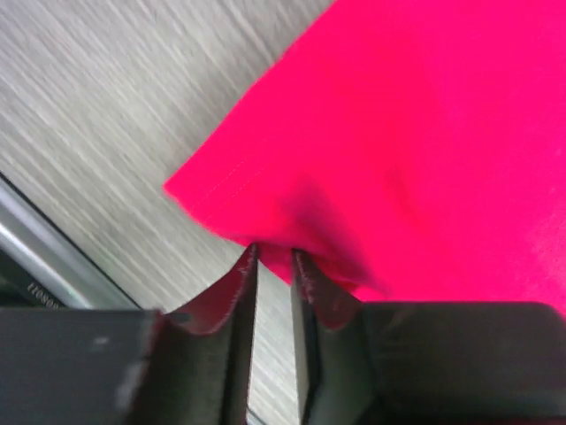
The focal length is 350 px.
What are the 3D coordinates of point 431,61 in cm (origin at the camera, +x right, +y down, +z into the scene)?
(5.1, -5.3, 11.9)

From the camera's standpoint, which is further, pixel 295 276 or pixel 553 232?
pixel 553 232

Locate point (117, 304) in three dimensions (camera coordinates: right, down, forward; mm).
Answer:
(-83, 44, 171)

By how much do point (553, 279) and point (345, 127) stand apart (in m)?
0.113

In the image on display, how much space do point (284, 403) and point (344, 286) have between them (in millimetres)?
85

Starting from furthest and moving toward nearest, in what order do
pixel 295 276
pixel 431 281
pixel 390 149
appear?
1. pixel 431 281
2. pixel 390 149
3. pixel 295 276

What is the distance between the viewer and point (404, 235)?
0.476 feet

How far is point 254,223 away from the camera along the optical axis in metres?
0.144

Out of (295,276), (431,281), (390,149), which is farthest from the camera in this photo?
(431,281)

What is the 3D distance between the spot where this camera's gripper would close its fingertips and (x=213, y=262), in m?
0.030

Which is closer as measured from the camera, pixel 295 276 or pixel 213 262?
pixel 295 276

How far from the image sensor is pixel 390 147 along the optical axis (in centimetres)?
13.2

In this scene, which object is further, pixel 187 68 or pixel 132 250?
pixel 132 250

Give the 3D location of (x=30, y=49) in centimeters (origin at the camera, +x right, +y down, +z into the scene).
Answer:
(-9.3, -6.1, 12.6)

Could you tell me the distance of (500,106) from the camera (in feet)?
0.406

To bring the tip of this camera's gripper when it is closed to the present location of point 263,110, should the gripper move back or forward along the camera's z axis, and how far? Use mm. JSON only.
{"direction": "back", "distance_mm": 20}

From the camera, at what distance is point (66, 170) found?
14.4cm

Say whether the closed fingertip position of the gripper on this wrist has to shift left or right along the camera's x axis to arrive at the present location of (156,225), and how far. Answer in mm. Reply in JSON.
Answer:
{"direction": "left", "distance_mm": 52}

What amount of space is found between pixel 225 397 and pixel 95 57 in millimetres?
125

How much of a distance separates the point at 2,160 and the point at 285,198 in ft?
0.392

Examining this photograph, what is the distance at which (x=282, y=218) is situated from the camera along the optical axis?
0.143 m

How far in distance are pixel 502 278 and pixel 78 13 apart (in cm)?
19.7

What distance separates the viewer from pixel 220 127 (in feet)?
0.436

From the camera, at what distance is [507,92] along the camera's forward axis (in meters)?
0.122

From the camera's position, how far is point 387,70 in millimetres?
121

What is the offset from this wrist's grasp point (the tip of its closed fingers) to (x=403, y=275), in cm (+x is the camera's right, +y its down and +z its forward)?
(5.6, 0.9, 0.3)

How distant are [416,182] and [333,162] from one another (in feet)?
0.111
